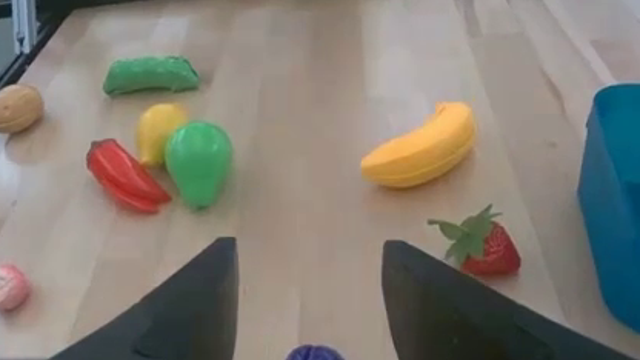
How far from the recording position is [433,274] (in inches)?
3.60

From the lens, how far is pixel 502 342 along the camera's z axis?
0.068 meters

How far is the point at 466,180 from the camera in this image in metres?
0.353

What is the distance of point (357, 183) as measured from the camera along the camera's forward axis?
0.360 meters

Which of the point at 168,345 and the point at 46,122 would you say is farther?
the point at 46,122

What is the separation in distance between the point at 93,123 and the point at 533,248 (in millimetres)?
377

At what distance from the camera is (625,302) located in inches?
10.17

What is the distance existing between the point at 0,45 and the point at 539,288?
2.110ft

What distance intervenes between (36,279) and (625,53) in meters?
0.488

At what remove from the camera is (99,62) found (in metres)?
0.532

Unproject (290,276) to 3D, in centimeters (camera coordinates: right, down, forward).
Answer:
(-1.9, 5.9, 30.7)

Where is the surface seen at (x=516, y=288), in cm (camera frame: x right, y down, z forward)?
(10.8, 6.1, 29.1)

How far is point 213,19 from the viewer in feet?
1.879

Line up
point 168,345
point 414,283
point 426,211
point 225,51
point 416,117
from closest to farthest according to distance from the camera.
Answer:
point 168,345, point 414,283, point 426,211, point 416,117, point 225,51

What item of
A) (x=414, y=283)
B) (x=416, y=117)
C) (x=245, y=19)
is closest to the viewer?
(x=414, y=283)

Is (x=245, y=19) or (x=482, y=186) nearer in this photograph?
(x=482, y=186)

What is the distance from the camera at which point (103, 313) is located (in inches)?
11.67

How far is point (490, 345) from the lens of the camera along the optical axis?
0.227 ft

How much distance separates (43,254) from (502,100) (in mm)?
366

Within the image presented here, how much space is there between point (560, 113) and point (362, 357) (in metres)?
0.248

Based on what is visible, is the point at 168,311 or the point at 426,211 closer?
the point at 168,311

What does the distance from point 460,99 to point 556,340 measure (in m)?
0.367

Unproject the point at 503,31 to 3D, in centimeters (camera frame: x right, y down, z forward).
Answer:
(16.7, -13.6, 48.2)
